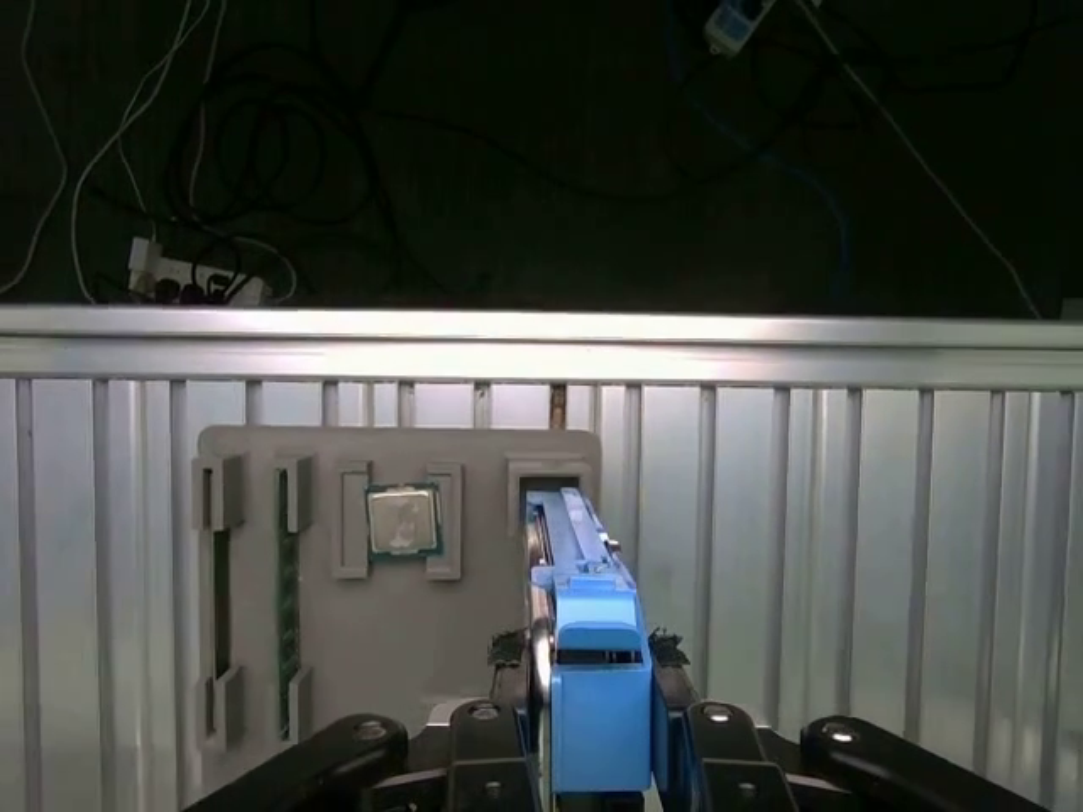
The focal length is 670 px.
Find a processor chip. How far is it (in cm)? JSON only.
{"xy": [403, 511], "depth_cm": 33.3}
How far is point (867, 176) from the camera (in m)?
1.171
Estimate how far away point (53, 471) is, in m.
0.344
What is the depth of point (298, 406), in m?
0.348
